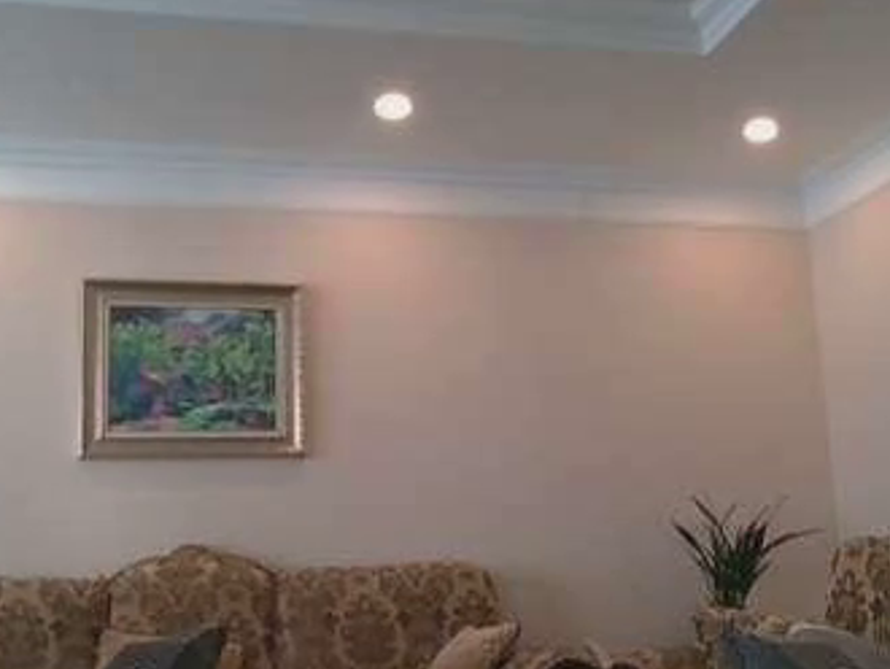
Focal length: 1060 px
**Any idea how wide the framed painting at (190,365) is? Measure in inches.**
30.6 inches

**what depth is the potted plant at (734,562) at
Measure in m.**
3.863 metres

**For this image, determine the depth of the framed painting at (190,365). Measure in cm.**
383.8 centimetres

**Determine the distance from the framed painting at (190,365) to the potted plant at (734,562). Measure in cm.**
211.3 centimetres

